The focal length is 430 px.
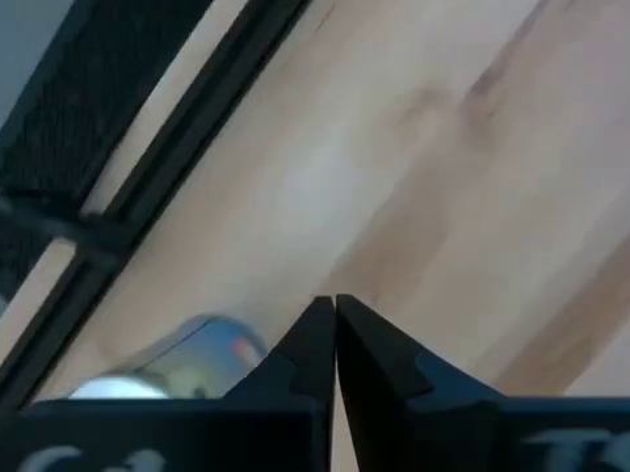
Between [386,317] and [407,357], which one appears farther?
[386,317]

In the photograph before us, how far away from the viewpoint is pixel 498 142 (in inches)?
8.66

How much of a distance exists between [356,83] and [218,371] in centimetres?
16.0

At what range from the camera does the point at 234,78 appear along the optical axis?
21.9 cm

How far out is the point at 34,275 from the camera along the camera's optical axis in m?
0.233

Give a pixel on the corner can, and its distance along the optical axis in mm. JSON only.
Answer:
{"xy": [190, 357], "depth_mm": 186}

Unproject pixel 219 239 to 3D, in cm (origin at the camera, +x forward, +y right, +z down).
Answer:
(23.6, -5.4, 0.2)

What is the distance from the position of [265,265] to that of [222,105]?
8.9 cm

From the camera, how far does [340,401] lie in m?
0.225

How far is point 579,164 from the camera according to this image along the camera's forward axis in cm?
21.6

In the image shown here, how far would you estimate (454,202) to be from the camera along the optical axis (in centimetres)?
22.3

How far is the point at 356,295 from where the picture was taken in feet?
0.752

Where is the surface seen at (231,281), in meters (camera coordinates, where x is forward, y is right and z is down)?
(0.236, -0.047, 0.025)

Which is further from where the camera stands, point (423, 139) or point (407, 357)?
point (423, 139)

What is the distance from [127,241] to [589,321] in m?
0.241

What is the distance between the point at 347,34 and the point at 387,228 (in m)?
0.105

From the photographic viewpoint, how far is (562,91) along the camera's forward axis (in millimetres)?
216
